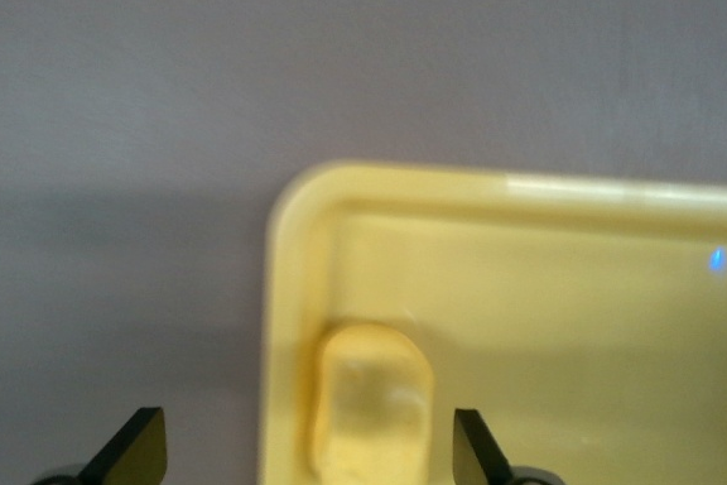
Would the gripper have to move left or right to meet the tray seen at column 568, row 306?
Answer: right
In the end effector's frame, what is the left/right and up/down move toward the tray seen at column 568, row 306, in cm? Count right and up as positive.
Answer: (12.5, 2.9)
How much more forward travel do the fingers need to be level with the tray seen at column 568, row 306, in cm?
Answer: 8.4
